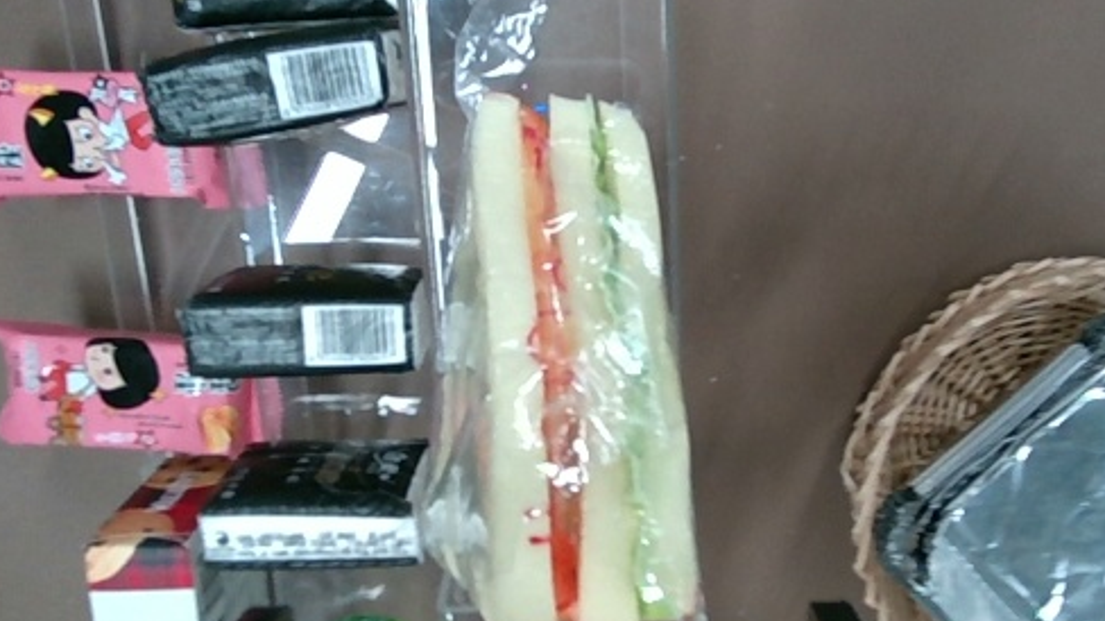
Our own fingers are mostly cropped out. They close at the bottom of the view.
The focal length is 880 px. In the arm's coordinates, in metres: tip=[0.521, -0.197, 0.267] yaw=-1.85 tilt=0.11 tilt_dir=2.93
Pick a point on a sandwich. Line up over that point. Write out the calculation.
Sandwich: at (571, 379)
Going straight down, the gripper lands at: (567, 537)
Error right in the picture ≈ 0.000 m
Error up in the picture ≈ 0.025 m
Picture right, in the arm's axes = (cos(yaw), sin(yaw)) = (cos(-1.85), sin(-1.85)) = (-0.276, -0.961)
Picture up, in the arm's axes = (-sin(yaw), cos(yaw)) = (0.961, -0.276)
Move = error right × picture right + error up × picture up = 0.000 × (-0.276, -0.961) + 0.025 × (0.961, -0.276) = (0.024, -0.007) m
Goal = tip + move = (0.521, -0.197) + (0.024, -0.007) = (0.545, -0.204) m
Length of the move = √(0.024² + (-0.007)²) = 0.025 m
Lined up to begin with (within 0.02 m)? 0.025 ≥ 0.02, so no
